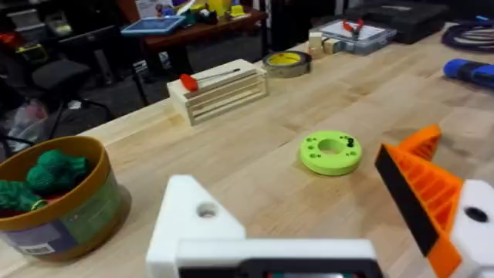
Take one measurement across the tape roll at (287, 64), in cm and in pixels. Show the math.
Physical size ≈ 10.6 cm
Edge pixels: (264, 64), (309, 64)
Apparent size = 309 - 264 = 45 px
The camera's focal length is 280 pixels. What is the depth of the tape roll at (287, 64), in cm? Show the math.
Depth = focal length * physical size / apparent size = 280 * 10.6 / 45 = 66.0 cm
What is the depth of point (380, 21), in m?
0.77
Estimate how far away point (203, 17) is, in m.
1.49
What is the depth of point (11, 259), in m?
0.35
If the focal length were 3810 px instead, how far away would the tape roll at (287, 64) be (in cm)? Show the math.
Depth = focal length * physical size / apparent size = 3810 * 10.6 / 45 = 897.5 cm
